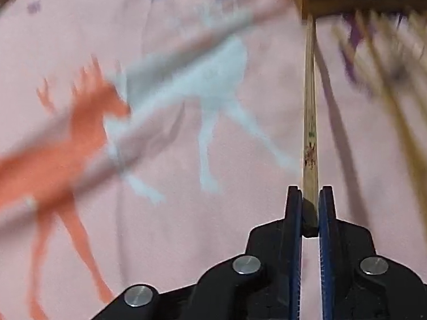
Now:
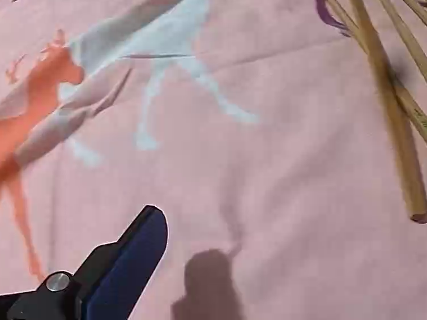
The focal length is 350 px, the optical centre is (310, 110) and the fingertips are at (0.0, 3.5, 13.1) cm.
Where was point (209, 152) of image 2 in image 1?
[270, 198]
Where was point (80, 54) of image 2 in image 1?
[126, 90]
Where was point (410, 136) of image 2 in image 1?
out of view
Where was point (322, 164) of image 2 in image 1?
[362, 211]
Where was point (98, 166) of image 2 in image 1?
[163, 204]
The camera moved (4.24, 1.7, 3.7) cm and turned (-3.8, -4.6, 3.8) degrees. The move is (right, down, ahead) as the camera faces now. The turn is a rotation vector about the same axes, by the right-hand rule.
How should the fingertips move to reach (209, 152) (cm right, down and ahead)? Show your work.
In image 1: (270, 198)
Lens distortion: small
Without the rotation = (270, 198) rotated by (3.8, 4.6, -3.8) degrees = (304, 175)
Disparity in x = 304 - 209 = 95 px
Pixels from centre = 304 - 310 = -6 px
Depth = (focal length * move right - pixels from centre * move ahead) / disparity = (350 * 4.24 - (-6) * 3.7) / 95 = (1484 - (-22.2)) / 95 = 1506.2 / 95 = 15.9 cm
Right of the camera: about -4.7 cm
Down from the camera: about 2.0 cm
From the fingertips = (right, down, depth) - fingertips = (-4.7, 2.0, 15.9) - (0.0, 3.5, 13.1) = (-4.7, -1.5, 2.8) cm
Between the fingers? no
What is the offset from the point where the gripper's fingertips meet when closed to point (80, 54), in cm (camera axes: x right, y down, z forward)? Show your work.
In image 1: (126, 90)
Lens distortion: too large to triangulate
Estimated depth: about 20.6 cm
Right of the camera: about -16.3 cm
Down from the camera: about -3.9 cm
From the fingertips = (right, down, depth) - fingertips = (-16.3, -3.9, 20.6) - (0.0, 3.5, 13.1) = (-16.3, -7.4, 7.5) cm
Between the fingers? no
